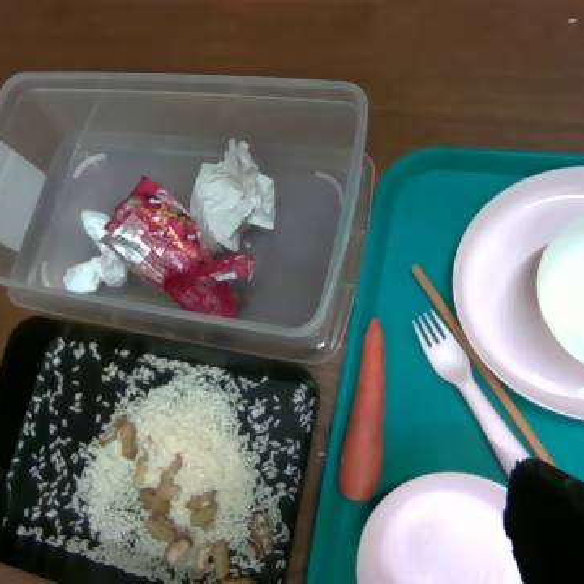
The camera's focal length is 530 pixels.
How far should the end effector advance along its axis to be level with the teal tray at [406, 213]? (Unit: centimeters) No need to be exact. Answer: Estimated 35cm.
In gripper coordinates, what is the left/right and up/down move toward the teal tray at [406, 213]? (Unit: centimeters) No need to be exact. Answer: To line the gripper up with the teal tray at [406, 213] in its own frame, it should move 12cm right and 6cm down.
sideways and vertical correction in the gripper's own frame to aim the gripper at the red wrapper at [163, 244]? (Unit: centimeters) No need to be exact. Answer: The gripper should go 8cm left and 8cm down.
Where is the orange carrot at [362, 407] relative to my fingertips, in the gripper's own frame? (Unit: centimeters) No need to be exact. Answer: It's 7cm right, 17cm down and 23cm forward.
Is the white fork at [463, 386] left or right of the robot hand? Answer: Going by the photo, right.
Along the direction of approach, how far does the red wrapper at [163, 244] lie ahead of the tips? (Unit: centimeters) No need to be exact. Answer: 33cm from the fingertips.
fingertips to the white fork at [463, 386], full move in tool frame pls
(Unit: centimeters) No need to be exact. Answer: The gripper should go 15cm right, 15cm down and 24cm forward.
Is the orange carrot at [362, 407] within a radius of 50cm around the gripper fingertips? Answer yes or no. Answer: yes
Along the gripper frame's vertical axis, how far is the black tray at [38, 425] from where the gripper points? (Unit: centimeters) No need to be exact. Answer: Move 23cm down.
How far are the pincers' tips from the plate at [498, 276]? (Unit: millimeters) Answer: 353mm away.
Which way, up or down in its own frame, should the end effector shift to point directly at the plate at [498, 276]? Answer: In the gripper's own frame, pointing straight at the plate at [498, 276] requires the gripper to move down.
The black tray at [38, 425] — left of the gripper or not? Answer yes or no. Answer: yes
